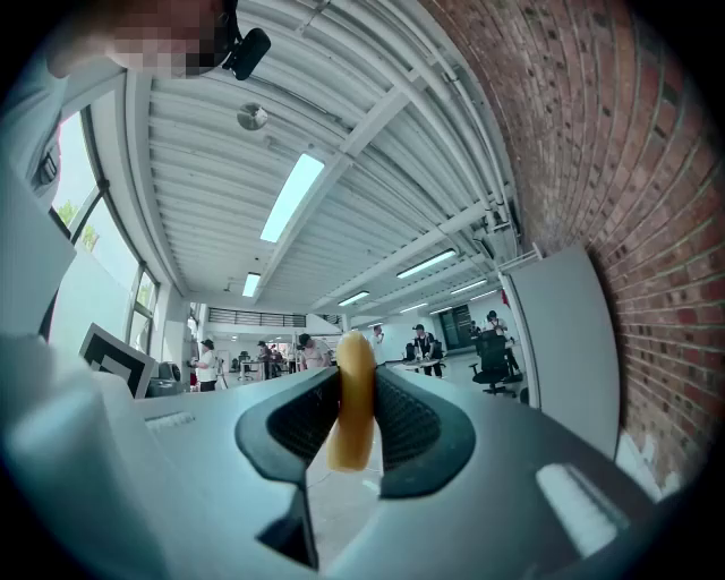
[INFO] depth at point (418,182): 1.60 meters.
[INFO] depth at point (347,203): 1.75 meters.
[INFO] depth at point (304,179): 1.08 meters.
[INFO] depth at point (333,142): 1.09 meters.
